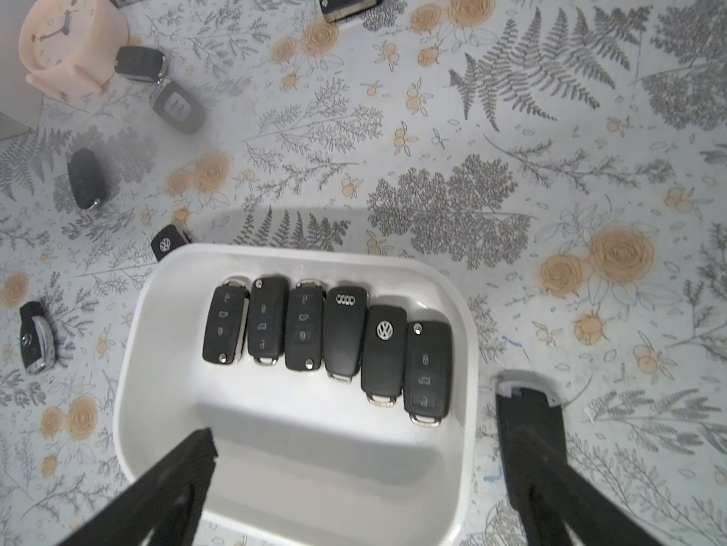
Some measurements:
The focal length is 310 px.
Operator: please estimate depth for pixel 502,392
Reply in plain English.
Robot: Pixel 502,392 has a depth from the camera of 214 millimetres.
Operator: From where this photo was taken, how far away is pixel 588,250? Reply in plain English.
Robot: The depth of pixel 588,250 is 226 millimetres.
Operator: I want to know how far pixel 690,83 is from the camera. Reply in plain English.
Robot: Pixel 690,83 sits 230 millimetres from the camera.
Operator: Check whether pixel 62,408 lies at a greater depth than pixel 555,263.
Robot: Yes.
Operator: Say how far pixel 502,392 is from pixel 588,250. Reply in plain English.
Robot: As the crow flies, pixel 502,392 to pixel 588,250 is 116 millimetres.
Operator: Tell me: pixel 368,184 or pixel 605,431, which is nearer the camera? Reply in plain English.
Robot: Measured from the camera, the closer of pixel 368,184 and pixel 605,431 is pixel 605,431.
